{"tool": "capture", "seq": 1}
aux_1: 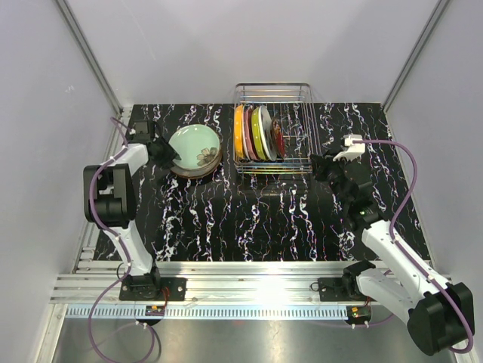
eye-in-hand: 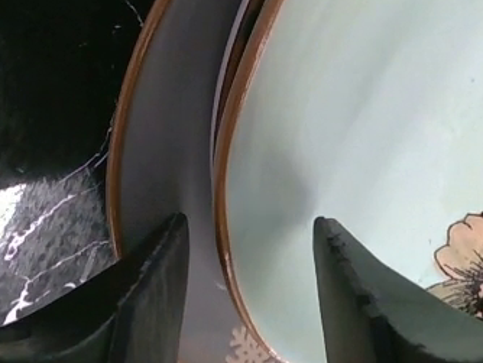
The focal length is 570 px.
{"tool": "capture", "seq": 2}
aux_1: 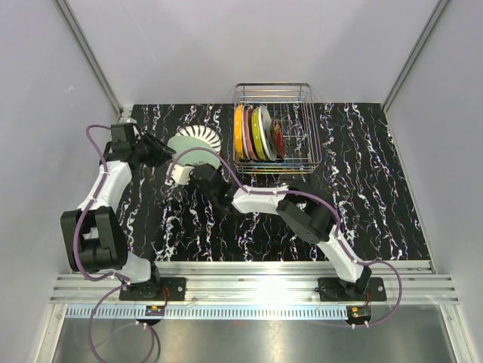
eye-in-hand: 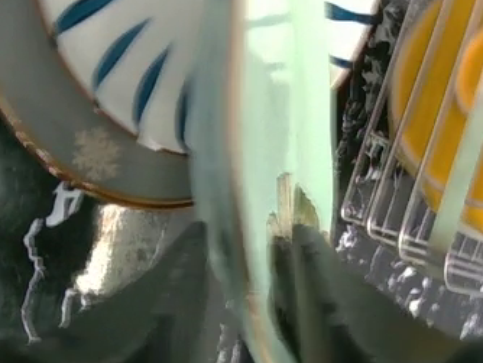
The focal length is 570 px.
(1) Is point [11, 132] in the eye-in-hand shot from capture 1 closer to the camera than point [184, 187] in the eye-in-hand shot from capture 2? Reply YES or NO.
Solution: YES
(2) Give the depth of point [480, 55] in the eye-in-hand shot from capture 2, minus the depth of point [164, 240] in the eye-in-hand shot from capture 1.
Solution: 0.211 m
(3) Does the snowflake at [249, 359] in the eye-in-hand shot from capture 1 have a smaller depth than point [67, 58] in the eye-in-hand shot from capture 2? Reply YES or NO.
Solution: YES
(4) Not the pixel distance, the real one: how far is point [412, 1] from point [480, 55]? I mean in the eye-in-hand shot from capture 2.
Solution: 0.110 m
